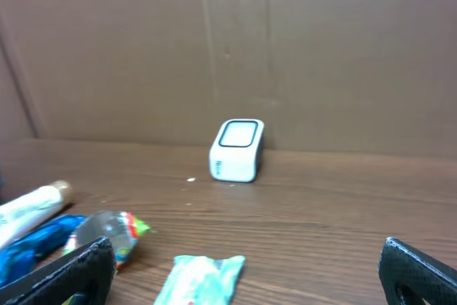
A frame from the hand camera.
Prompt: Is the gripper going to be short of the blue packet seen at (201, 279) even after moving 8 cm in the direction it points?
Response: yep

Prompt: The blue packet seen at (201, 279) is to the right of the end effector, true?
Response: nope

Prompt: vertical distance from gripper axis to the blue packet seen at (201, 279) (end-effector frame)? Give it in centimeters. Tell me briefly.
Response: Approximately 16.6 cm down.

